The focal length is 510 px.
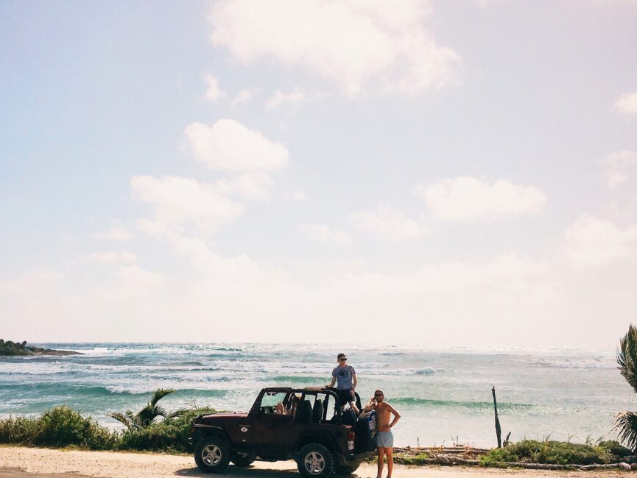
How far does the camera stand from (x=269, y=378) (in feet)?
174

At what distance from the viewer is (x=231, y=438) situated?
37.1 feet

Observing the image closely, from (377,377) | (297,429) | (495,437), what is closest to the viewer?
(297,429)

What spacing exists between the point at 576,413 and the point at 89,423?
3018 centimetres

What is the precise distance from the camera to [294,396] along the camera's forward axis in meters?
11.4

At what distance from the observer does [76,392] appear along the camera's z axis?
126 feet

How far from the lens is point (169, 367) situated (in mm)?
67955

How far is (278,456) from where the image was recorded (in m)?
10.9

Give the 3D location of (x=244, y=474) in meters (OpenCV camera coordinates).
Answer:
(-1.68, 5.30, 11.29)

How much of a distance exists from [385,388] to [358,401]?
112ft

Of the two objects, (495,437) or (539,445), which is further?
(495,437)

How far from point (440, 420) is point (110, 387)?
2793cm

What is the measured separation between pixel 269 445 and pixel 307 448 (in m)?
0.92

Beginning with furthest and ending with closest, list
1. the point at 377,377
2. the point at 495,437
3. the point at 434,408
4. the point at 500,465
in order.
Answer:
the point at 377,377
the point at 434,408
the point at 495,437
the point at 500,465

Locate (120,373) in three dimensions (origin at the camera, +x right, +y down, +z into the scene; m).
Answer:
(-23.78, 16.16, 59.41)

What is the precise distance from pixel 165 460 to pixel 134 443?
2.63 meters

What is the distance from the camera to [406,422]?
1126 inches

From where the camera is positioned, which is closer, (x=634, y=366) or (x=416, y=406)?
(x=634, y=366)

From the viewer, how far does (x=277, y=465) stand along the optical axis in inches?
502

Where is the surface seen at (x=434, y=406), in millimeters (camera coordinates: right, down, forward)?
(7772, 11397, 35175)

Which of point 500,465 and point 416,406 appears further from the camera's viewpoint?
point 416,406

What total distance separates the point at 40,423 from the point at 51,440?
866 millimetres

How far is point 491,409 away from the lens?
113ft
